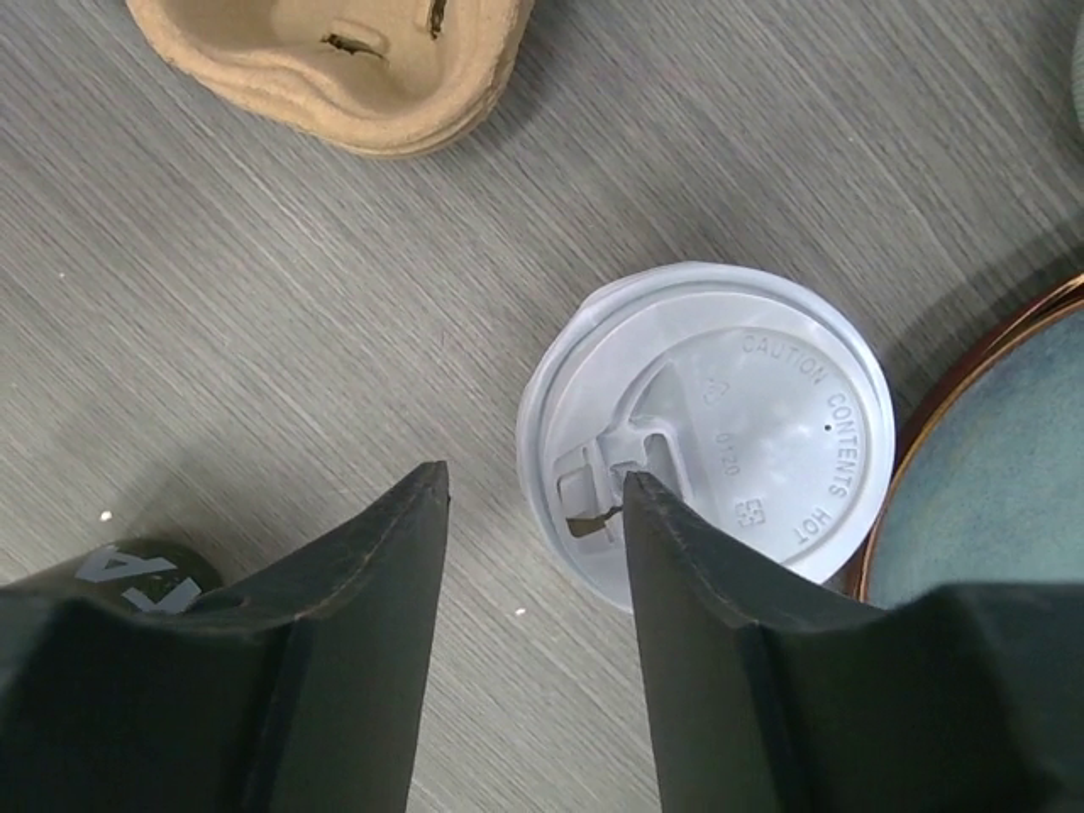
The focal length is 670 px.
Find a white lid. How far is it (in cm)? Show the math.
Location: (717, 380)
Edges: (518, 457), (890, 402)
Size in the image = √((890 - 518)² + (457 - 402)²) = 376 px
Physical size ≈ 8.7 cm
Distance from the camera = focal length · physical size / size in the image = 670 · 8.7 / 376 = 15.5 cm
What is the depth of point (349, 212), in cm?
24.2
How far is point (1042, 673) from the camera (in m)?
0.032
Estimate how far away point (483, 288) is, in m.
0.246
